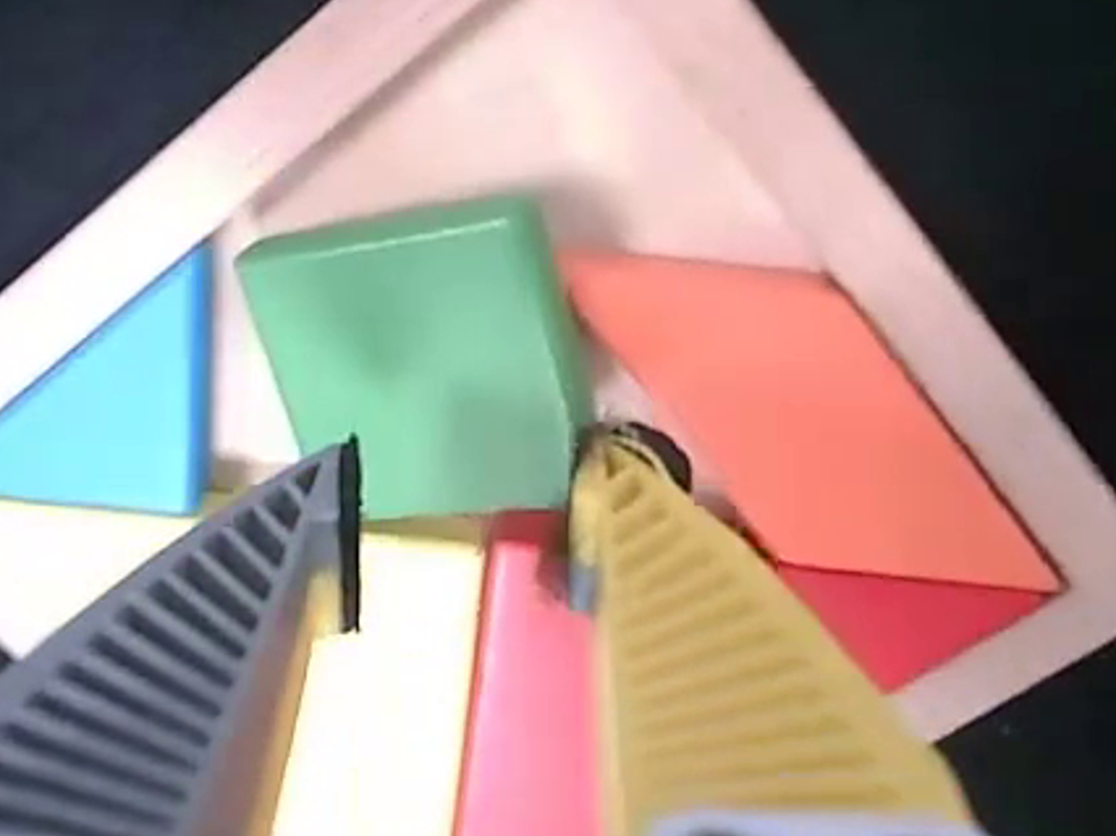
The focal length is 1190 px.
Q: Suppose someone exchanges the positions of the blue triangle seen at 108,433 and the green square seen at 417,328; where would the blue triangle seen at 108,433 sit relative to the green square seen at 417,328 in the photo, left or right?
A: Right
Q: After turning this image a quarter turn clockwise, is the blue triangle seen at 108,433 above or below the green square seen at 417,328?
A: Above
